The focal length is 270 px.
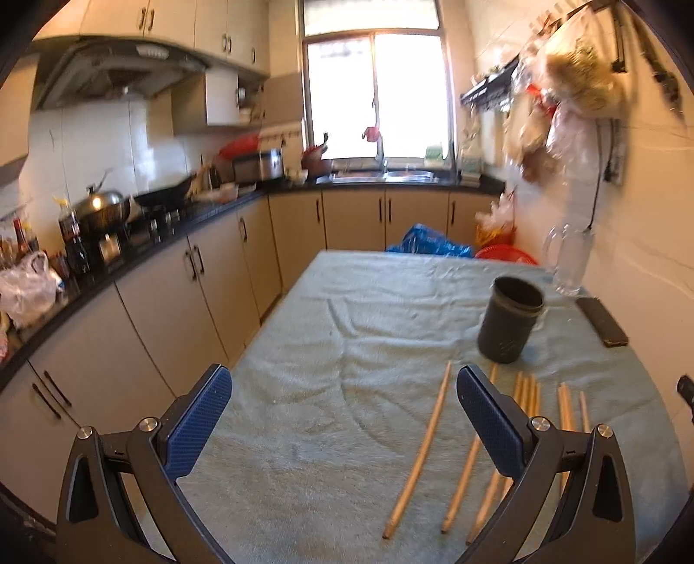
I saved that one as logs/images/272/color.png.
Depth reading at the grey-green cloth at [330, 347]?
Approx. 375mm
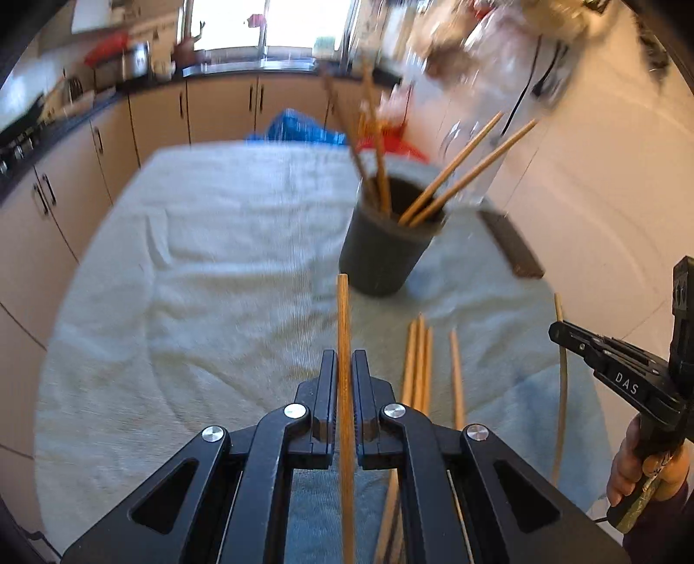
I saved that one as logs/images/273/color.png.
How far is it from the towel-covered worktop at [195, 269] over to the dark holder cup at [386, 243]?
Approx. 191mm
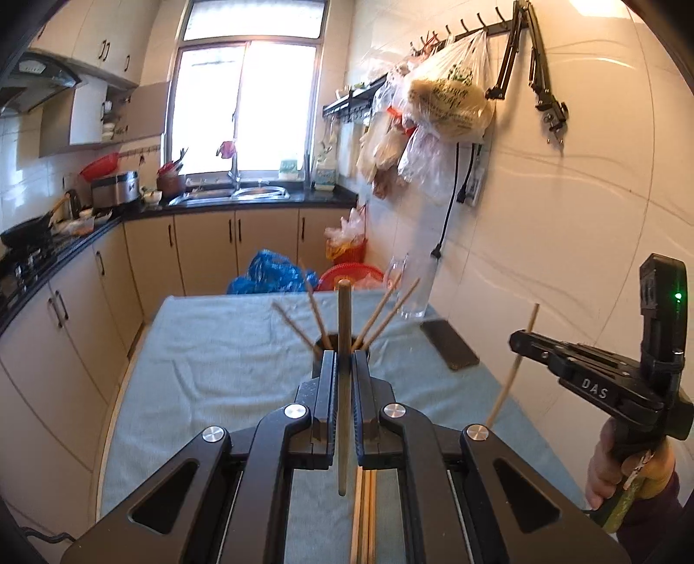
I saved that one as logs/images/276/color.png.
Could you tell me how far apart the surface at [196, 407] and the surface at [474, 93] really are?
Approx. 868mm
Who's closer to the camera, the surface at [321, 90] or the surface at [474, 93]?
The surface at [474, 93]
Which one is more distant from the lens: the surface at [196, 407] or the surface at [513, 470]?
The surface at [196, 407]
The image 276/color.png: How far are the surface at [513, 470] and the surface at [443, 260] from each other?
Approx. 840mm
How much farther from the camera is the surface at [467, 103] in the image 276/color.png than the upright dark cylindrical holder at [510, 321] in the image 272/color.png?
196mm
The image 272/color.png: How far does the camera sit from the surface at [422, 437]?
Approx. 240mm
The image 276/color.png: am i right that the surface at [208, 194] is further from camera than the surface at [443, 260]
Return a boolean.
True
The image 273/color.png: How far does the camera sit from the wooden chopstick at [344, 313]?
Approx. 140mm
